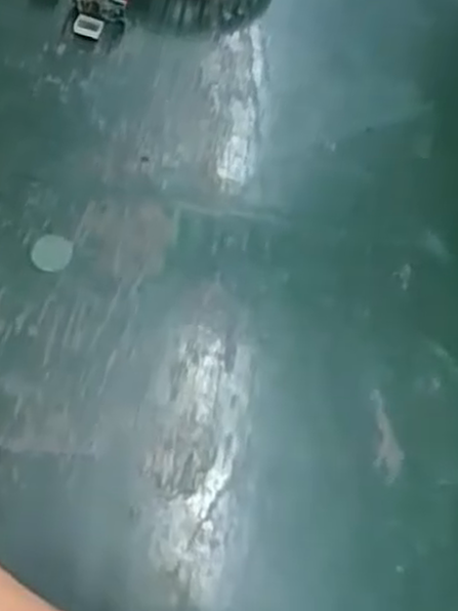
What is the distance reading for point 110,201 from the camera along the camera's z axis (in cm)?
33.2

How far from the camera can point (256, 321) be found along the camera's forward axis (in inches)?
12.59

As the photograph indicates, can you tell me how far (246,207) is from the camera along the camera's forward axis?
1.103 feet

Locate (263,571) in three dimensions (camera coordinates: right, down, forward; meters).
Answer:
(0.012, 0.092, 0.288)

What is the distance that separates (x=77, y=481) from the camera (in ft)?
0.964

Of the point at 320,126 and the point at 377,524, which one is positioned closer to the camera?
the point at 377,524

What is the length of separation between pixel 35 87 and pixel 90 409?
0.504 feet

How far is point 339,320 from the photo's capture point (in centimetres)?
32.3

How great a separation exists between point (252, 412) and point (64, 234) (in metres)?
0.108

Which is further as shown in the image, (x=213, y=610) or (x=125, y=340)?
(x=125, y=340)

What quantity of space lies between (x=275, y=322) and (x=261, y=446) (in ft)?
0.163

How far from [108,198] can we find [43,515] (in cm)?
12.9

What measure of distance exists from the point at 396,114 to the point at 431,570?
196 millimetres

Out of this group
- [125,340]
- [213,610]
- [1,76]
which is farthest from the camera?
[1,76]

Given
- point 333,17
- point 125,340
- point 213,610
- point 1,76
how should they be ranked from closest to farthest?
1. point 213,610
2. point 125,340
3. point 1,76
4. point 333,17

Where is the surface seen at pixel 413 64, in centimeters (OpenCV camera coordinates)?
(9.2, -12.0, 37.4)

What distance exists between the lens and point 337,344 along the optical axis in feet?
1.047

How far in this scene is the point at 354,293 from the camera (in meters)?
0.329

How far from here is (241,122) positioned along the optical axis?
0.353m

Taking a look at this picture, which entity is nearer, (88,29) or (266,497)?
(266,497)

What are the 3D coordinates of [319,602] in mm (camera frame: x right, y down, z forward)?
(31, 102, 288)

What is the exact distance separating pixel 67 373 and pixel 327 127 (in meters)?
0.164

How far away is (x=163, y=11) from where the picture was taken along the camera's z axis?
14.79 inches
